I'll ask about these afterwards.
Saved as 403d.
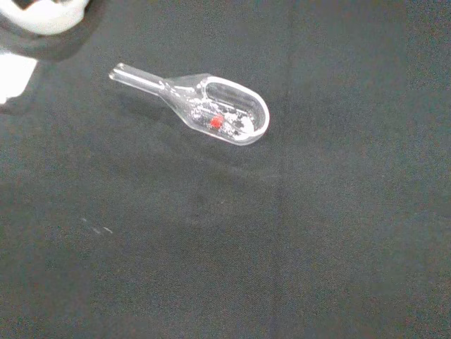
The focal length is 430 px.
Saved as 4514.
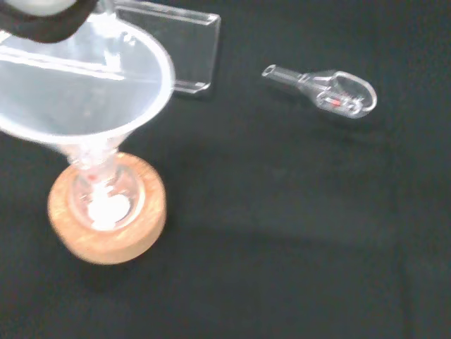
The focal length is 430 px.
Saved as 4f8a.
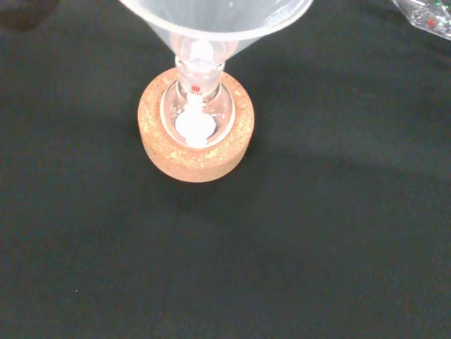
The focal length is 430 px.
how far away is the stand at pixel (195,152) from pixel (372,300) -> 6.1 inches.
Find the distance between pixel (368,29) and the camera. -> 14.5 inches.
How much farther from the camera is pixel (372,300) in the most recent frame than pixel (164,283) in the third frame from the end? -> 2.3 inches.
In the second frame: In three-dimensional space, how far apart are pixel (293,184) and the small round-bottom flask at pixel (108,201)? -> 6.2 inches.
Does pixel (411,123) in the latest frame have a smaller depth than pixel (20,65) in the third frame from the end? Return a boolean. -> False
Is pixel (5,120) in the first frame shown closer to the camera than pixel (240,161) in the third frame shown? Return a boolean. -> True
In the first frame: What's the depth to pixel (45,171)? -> 10.1 inches.
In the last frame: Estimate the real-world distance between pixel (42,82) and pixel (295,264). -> 8.7 inches.
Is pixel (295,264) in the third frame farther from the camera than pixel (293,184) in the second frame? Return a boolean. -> False
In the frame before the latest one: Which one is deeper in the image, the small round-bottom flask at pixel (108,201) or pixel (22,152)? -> Pixel (22,152).
